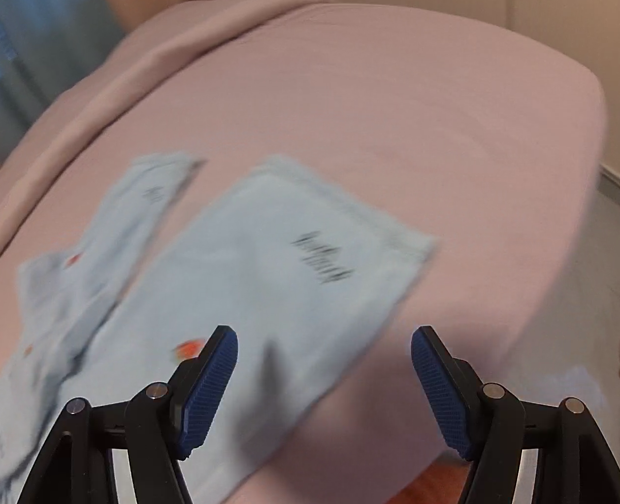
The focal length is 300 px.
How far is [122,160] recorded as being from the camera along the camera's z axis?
389 mm

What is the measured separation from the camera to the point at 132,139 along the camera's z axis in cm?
42.3

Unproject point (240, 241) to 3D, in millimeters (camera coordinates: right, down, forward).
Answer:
(-52, -8, 223)

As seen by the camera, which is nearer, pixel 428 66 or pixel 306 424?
pixel 306 424

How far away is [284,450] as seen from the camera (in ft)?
0.452

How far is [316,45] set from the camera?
40.2 cm

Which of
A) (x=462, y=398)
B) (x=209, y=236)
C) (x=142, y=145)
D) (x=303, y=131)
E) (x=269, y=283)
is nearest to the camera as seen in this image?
(x=462, y=398)

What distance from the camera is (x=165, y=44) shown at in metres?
0.508

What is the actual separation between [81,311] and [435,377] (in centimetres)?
29.0

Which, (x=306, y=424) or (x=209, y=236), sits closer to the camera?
(x=306, y=424)

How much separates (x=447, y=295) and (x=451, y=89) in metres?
0.228

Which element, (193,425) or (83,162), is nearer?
(193,425)

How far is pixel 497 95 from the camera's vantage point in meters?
0.236

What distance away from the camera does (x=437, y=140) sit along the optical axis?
0.728ft

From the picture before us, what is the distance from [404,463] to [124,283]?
0.261 meters

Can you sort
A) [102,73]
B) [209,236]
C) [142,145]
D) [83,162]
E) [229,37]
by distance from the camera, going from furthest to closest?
[102,73], [229,37], [83,162], [142,145], [209,236]

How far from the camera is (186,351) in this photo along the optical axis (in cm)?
18.6

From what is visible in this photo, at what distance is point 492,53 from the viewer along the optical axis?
0.285 metres

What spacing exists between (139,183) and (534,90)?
0.472 m

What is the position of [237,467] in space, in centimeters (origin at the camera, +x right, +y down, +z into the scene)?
(-4.3, 12.2, 13.8)

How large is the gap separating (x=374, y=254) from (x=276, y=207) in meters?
0.087

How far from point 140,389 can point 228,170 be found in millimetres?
207

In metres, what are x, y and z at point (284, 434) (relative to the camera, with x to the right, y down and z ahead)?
(-0.015, 0.098, 0.143)
